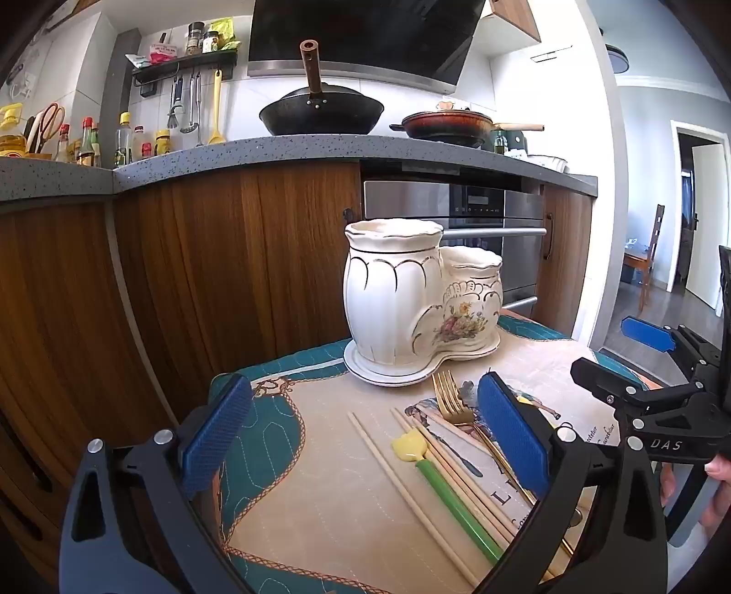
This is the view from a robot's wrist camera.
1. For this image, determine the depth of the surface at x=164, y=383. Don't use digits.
Four hundred fifty-seven millimetres.
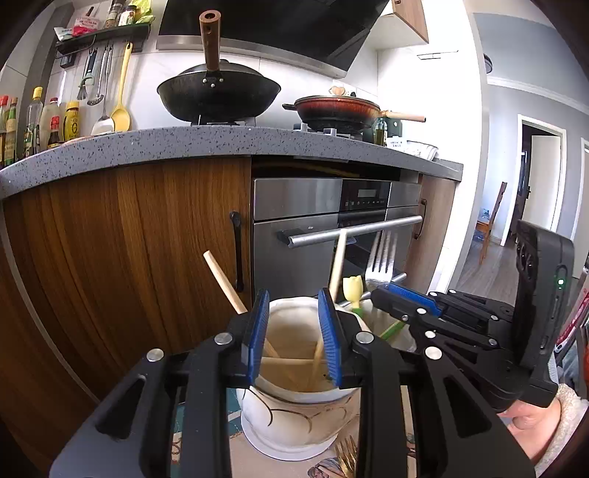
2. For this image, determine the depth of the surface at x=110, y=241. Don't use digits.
Two hundred sixty millimetres.
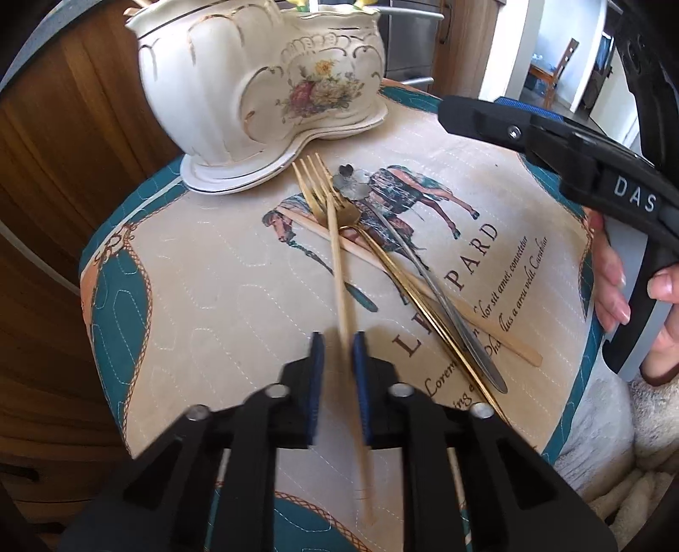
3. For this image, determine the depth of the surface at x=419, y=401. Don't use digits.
Seventy-two millimetres.
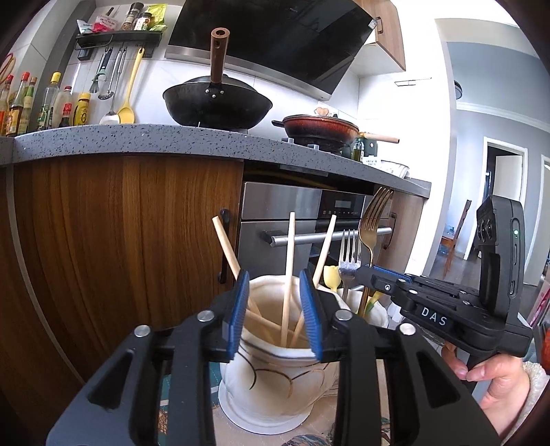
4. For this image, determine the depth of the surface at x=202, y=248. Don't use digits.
Three hundred seventy-eight millimetres.
